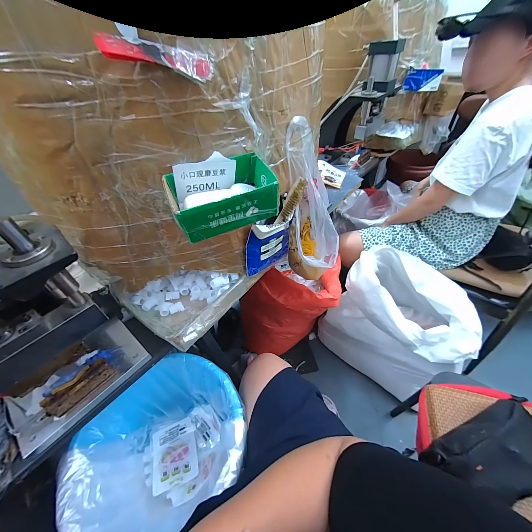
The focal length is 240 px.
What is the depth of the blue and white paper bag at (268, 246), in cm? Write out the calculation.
Opposite edges: (292, 215), (247, 276)
True size ~ 17.4 cm
Size in pixels = sqrt((292 - 247)**2 + (276 - 215)**2) = 76 px
Depth = focal length * true size / size in pixels = 240 * 17.4 / 76 = 54.9 cm
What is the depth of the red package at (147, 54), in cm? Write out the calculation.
Opposite edges: (93, 40), (212, 71)
True size ~ 13.8 cm
Size in pixels = sqrt((212 - 93)**2 + (71 - 40)**2) = 123 px
Depth = focal length * true size / size in pixels = 240 * 13.8 / 123 = 26.9 cm
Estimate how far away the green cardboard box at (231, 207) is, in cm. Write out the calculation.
Opposite edges: (172, 211), (276, 177)
True size ~ 16.6 cm
Size in pixels = sqrt((276 - 172)**2 + (211 - 177)**2) = 109 px
Depth = focal length * true size / size in pixels = 240 * 16.6 / 109 = 36.6 cm
